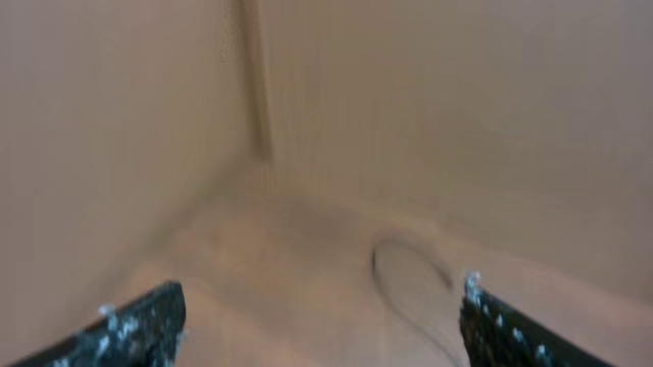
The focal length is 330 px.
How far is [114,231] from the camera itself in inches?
23.56

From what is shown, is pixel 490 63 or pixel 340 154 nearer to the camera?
pixel 490 63

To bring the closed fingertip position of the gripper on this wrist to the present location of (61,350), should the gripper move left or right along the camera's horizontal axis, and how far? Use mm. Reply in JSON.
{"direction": "left", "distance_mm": 46}

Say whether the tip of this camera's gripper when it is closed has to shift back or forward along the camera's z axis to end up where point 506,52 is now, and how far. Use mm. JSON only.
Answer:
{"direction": "forward", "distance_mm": 385}

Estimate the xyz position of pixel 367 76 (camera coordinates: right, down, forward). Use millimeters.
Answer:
(74, -200, 617)

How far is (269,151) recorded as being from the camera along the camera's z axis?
0.89 m

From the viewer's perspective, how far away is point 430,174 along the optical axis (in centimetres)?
68.0

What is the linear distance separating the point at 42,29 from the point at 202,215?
0.42 meters

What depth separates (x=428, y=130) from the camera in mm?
623

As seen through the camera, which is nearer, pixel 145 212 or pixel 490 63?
pixel 490 63

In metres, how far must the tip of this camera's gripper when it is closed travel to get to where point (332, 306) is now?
0.52

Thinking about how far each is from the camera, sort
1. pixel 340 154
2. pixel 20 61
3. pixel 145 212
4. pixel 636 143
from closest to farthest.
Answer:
pixel 20 61 → pixel 636 143 → pixel 145 212 → pixel 340 154

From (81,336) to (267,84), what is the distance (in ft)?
2.44

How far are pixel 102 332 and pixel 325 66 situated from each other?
641 mm

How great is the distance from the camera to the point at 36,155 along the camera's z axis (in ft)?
1.47

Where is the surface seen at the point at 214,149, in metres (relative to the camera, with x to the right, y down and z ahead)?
(-0.263, -0.081, 0.772)

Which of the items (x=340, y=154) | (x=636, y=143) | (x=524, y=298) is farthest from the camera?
(x=340, y=154)

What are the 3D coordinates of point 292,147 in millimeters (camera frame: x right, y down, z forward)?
(-90, -93, 841)

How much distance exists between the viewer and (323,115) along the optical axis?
2.385 ft

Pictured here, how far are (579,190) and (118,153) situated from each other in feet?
2.54

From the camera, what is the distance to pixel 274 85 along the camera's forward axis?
0.74 m

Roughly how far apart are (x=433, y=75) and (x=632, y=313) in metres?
0.53

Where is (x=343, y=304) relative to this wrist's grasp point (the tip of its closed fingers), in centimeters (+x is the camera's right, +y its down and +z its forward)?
(2.8, 17.7, 48.6)

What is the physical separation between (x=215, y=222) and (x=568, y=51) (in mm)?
683

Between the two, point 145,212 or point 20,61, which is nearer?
point 20,61

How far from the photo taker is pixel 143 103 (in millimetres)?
567

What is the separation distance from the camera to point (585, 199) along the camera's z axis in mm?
551
